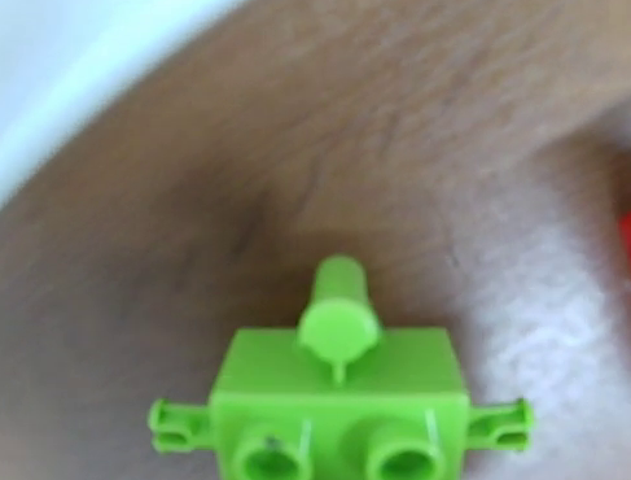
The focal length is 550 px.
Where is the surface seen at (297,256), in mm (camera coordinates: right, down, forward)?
(-3, 3, 95)

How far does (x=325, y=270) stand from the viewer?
0.248ft

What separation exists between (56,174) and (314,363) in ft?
0.206

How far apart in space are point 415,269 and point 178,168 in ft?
0.148

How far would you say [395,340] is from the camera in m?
0.074

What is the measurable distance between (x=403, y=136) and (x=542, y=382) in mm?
54

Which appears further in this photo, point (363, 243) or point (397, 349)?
point (363, 243)

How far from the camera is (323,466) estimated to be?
0.063 meters

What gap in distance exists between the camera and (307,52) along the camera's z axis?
0.087 metres

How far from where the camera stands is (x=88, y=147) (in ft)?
0.306

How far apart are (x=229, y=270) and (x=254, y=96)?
31 mm

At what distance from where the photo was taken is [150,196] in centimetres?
9.4

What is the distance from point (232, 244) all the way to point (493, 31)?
58mm

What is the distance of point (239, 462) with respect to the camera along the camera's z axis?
6.0 cm

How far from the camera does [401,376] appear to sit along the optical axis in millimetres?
65

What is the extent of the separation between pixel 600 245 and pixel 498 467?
50mm

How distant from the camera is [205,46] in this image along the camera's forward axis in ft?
0.289

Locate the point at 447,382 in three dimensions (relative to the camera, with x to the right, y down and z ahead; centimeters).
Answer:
(1.6, 1.7, 6.4)

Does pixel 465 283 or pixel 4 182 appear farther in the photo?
pixel 465 283

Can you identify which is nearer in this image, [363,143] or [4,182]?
[4,182]

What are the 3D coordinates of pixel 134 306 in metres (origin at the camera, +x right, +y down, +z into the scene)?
(-0.035, 0.012, 0.099)
